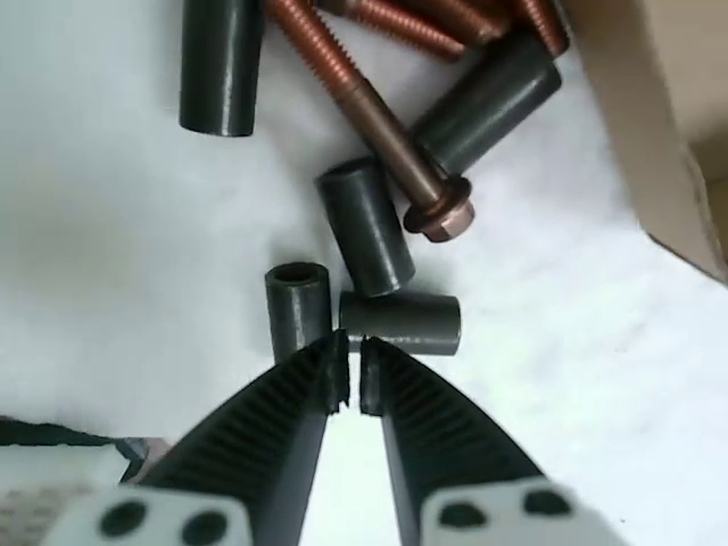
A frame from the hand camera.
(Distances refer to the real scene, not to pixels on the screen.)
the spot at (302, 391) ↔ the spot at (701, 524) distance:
18.1 centimetres.
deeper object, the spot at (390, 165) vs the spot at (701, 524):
The spot at (701, 524).
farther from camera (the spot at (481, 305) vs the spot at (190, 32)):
The spot at (481, 305).
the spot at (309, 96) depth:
13.3 centimetres.
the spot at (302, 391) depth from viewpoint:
10.7 centimetres.
